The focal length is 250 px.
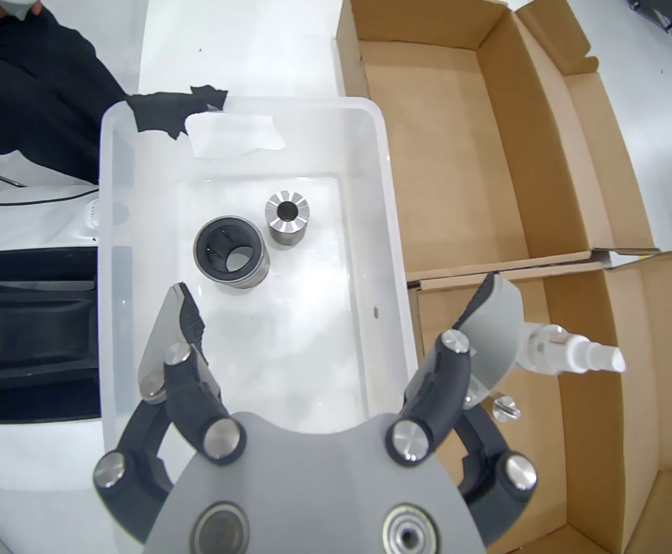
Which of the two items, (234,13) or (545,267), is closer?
(545,267)

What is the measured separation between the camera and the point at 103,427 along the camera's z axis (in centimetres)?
13.6

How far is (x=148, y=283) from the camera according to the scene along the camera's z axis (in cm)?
22.7

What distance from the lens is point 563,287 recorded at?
274mm

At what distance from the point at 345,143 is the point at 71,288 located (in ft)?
2.329

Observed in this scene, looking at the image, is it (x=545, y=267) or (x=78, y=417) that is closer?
(x=545, y=267)

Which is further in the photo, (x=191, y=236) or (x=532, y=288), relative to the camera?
(x=532, y=288)

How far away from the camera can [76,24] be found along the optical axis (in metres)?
0.809

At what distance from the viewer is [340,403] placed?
252mm

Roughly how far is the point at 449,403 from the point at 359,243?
0.193m

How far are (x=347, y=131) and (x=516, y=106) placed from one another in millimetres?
243

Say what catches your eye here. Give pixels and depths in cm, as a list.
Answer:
- slotted steel collet [287, 217]: 23.0 cm
- black-lined sleeve [230, 257]: 25.3 cm
- tiny screw [504, 407]: 21.9 cm
- small spray bottle [571, 357]: 16.0 cm

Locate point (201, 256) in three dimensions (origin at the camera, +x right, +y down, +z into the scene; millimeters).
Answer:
(-93, -8, 184)

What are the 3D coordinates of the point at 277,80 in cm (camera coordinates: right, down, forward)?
(-5.9, -22.0, 28.7)

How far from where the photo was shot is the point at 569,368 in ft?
0.535

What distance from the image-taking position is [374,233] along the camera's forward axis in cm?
20.5

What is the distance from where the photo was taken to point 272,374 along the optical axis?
0.806 ft

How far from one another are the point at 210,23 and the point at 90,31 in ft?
3.558
